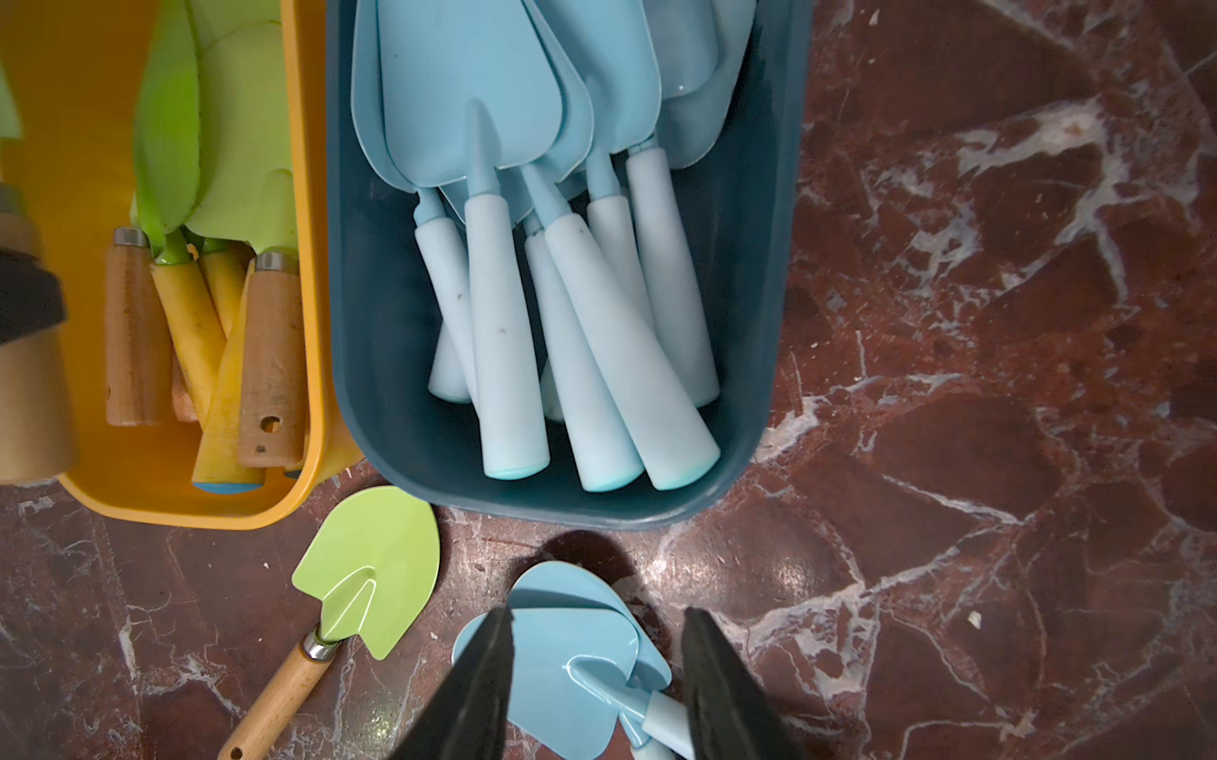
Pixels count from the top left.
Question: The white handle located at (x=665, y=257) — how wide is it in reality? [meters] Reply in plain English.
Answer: The real width of the white handle located at (x=665, y=257) is roughly 0.021 m.

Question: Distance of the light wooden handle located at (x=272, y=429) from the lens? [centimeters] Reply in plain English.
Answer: The estimated depth of the light wooden handle located at (x=272, y=429) from the camera is 18.3 cm.

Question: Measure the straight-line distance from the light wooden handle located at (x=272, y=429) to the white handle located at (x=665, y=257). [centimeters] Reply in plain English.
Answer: The distance of the light wooden handle located at (x=272, y=429) from the white handle located at (x=665, y=257) is about 18.0 cm.

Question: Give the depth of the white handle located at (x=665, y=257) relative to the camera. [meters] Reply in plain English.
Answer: The estimated depth of the white handle located at (x=665, y=257) from the camera is 0.176 m.

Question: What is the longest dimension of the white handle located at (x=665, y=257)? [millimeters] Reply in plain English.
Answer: Judging from the image, the white handle located at (x=665, y=257) is about 99 mm long.

